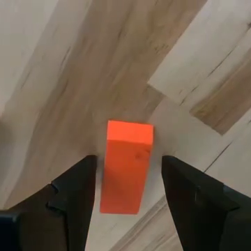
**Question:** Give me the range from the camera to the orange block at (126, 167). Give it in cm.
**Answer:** That's 10.0 cm.

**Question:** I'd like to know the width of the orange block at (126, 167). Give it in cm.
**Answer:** My estimate is 2.0 cm.

